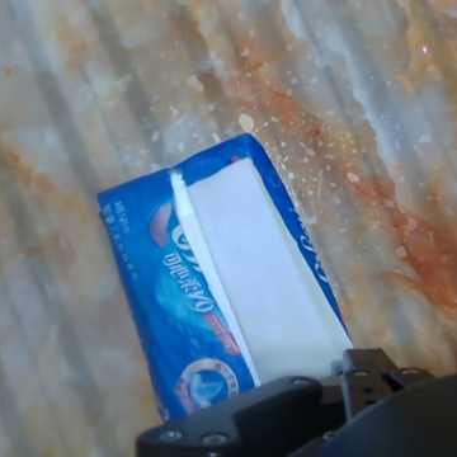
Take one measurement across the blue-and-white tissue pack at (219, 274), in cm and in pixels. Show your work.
Physical size ≈ 9.8 cm
Opposite edges: (129, 301), (312, 247)
Size in pixels = √((312 - 129)² + (301 - 247)²) = 191 px
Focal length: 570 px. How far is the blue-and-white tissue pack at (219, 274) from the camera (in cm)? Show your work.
Distance from the camera = focal length × physical size / size in pixels = 570 × 9.8 / 191 = 29.2 cm
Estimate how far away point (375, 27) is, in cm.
35.5
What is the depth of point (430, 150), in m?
0.347
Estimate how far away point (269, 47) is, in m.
0.353
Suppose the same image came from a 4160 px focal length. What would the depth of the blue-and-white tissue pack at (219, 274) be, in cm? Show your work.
Distance from the camera = focal length × physical size / size in pixels = 4160 × 9.8 / 191 = 213.4 cm
